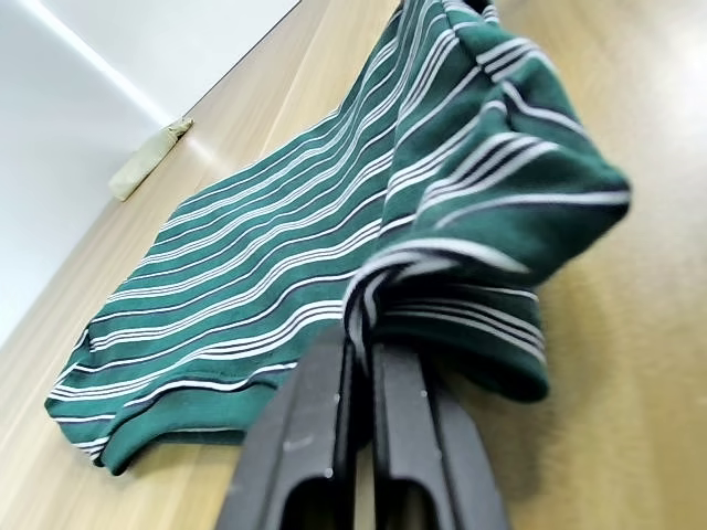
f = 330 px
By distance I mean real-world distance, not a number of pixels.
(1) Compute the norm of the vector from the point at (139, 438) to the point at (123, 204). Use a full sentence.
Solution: The vector from the point at (139, 438) to the point at (123, 204) has a length of 64.0 cm.
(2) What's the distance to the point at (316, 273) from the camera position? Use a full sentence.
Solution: From the viewpoint of this photo, the point at (316, 273) is 14.2 cm away.
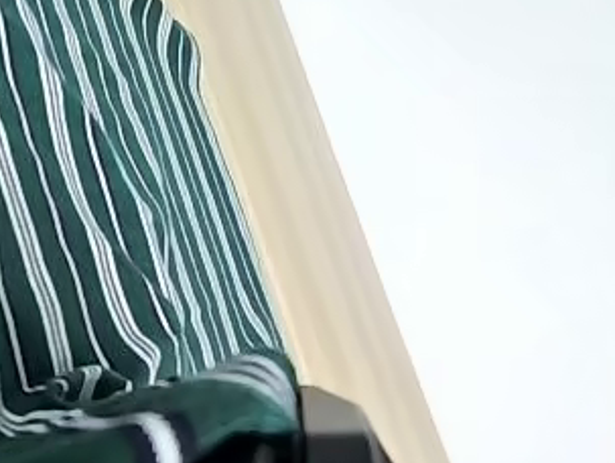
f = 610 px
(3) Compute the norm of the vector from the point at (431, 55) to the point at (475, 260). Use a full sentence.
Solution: The vector from the point at (431, 55) to the point at (475, 260) has a length of 21.7 cm.
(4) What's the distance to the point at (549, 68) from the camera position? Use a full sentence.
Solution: From the viewpoint of this photo, the point at (549, 68) is 67.4 cm away.
